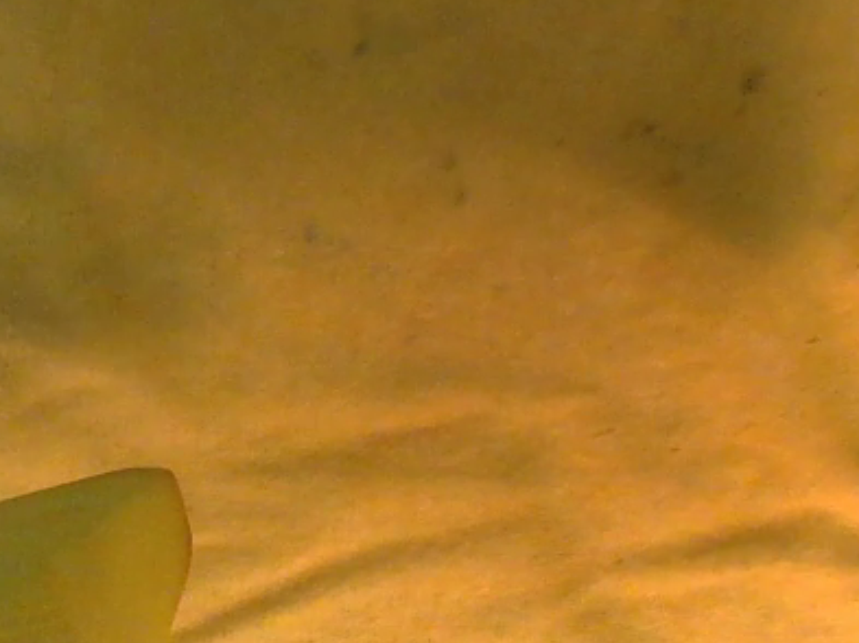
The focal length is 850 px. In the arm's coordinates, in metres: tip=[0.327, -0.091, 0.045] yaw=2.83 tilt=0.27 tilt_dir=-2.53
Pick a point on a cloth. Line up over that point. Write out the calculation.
Cloth: at (560, 138)
Going straight down, the gripper lands at: (507, 385)
Error right in the picture ≈ 0.007 m
Error up in the picture ≈ 0.037 m
Picture right, in the arm's axes = (cos(yaw), sin(yaw)) = (cos(2.83), sin(2.83)) = (-0.952, 0.307)
Picture up, in the arm's axes = (-sin(yaw), cos(yaw)) = (-0.307, -0.952)
Move = error right × picture right + error up × picture up = 0.007 × (-0.952, 0.307) + 0.037 × (-0.307, -0.952) = (-0.018, -0.033) m
Goal = tip + move = (0.327, -0.091) + (-0.018, -0.033) = (0.309, -0.124) m
Distance to move = √((-0.018)² + (-0.033)²) = 0.038 m
Lined up to begin with (within 0.02 m)? 0.038 ≥ 0.02, so no
